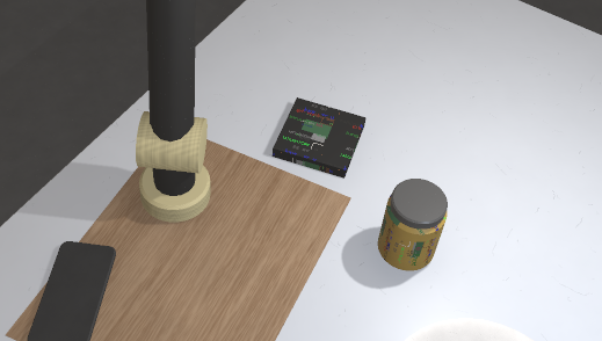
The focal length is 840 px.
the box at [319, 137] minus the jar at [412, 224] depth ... 18.6 cm
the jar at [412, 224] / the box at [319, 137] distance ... 24.3 cm
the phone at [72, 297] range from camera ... 102.8 cm
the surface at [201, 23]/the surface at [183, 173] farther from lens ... the surface at [201, 23]
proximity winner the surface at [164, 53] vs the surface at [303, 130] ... the surface at [164, 53]
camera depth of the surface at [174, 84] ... 96.8 cm
